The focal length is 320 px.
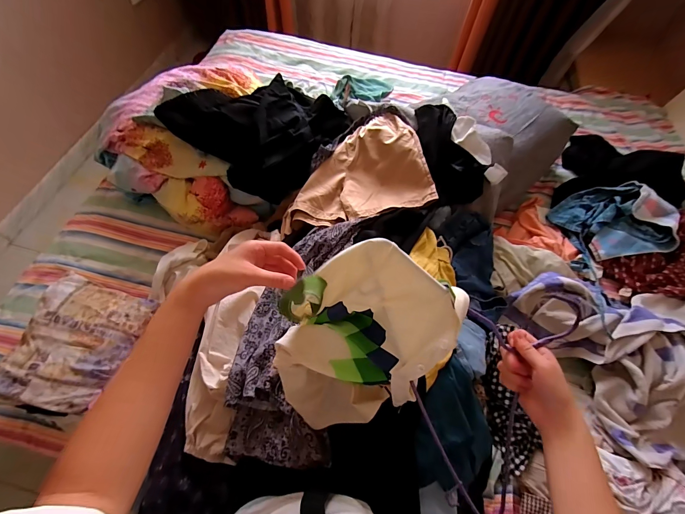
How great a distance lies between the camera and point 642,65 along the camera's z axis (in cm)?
166.3

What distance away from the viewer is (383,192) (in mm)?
855

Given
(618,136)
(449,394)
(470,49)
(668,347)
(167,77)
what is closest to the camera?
(449,394)

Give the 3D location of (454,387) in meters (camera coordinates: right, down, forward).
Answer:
(0.214, 0.250, 0.605)

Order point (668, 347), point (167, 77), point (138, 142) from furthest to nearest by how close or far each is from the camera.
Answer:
point (167, 77), point (138, 142), point (668, 347)

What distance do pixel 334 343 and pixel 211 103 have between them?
2.440 feet

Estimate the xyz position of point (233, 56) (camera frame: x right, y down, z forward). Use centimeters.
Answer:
(-49.2, -90.2, 142.1)

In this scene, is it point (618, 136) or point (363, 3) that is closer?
point (618, 136)

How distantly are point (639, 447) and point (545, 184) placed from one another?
2.728 ft

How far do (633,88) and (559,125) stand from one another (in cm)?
119.9

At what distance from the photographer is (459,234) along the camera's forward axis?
0.808 m

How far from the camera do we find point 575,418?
14.19 inches

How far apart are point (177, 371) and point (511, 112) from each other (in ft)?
3.875

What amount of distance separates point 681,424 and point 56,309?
4.972ft

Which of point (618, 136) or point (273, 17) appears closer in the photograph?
point (618, 136)

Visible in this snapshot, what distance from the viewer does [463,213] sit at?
817 mm

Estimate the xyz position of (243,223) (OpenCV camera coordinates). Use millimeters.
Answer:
(-300, -100, 954)

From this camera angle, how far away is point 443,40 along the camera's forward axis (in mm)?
1968

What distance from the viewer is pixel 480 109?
3.490 feet

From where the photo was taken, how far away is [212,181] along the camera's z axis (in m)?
0.902

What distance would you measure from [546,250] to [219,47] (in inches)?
63.63

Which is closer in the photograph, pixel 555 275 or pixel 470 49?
pixel 555 275

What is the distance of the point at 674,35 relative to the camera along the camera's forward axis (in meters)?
1.526
